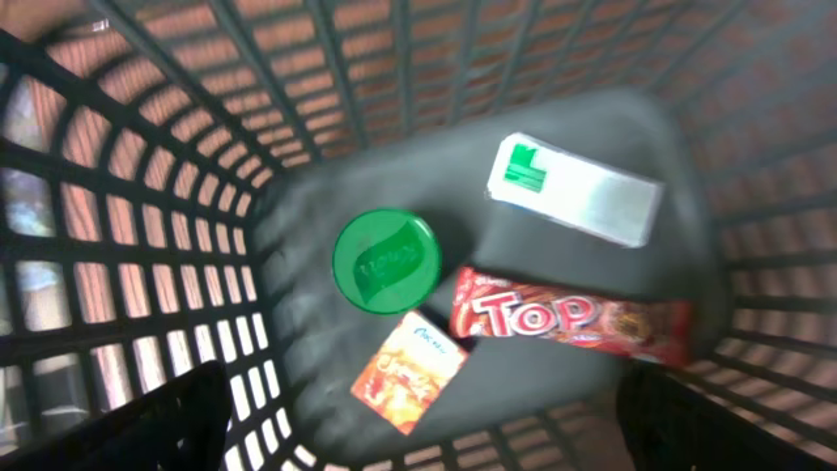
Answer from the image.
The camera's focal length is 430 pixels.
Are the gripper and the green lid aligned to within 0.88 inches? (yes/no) No.
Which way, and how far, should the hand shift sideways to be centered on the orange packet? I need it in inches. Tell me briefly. Looks like 0.1 inches to the left.
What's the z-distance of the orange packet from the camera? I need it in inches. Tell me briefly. About 11.8 inches from the camera.
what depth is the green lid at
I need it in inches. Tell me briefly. 9.9 inches.
